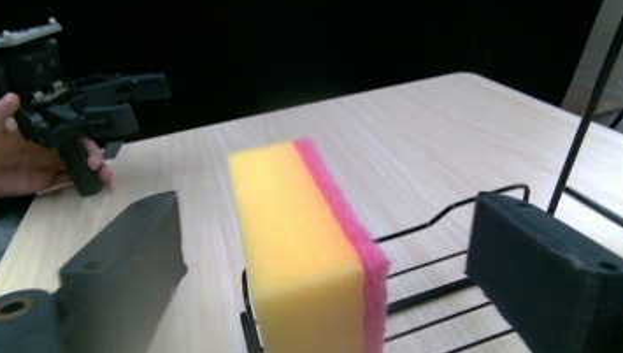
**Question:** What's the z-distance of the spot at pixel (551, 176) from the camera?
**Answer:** 13.5 inches

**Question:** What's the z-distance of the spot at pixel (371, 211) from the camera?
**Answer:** 12.8 inches

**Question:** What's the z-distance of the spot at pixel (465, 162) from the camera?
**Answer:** 14.8 inches

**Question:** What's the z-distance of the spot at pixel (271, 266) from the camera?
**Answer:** 3.3 inches

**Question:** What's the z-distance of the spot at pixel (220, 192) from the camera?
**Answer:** 14.5 inches

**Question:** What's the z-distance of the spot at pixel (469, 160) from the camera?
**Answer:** 14.8 inches

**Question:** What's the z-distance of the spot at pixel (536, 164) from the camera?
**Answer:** 14.2 inches

